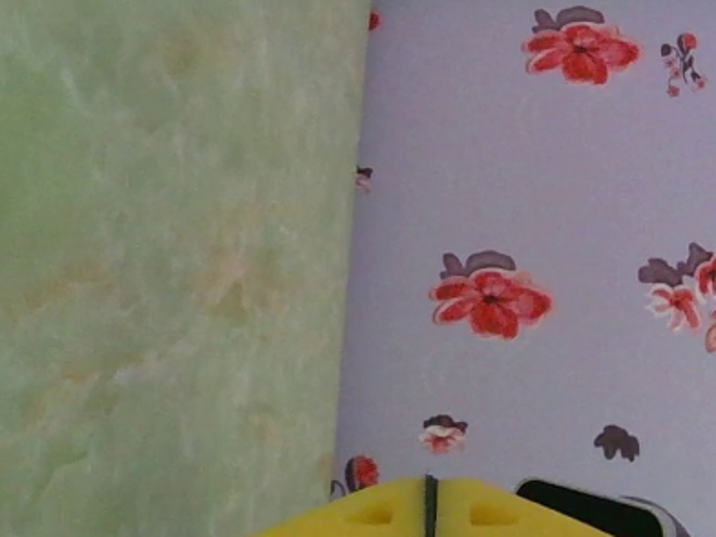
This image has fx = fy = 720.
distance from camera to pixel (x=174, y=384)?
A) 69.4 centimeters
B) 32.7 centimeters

B)

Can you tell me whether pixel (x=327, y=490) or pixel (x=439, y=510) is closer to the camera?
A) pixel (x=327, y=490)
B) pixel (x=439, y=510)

B)

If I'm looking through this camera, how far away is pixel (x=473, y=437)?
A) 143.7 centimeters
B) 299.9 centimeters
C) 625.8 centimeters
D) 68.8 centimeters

D)

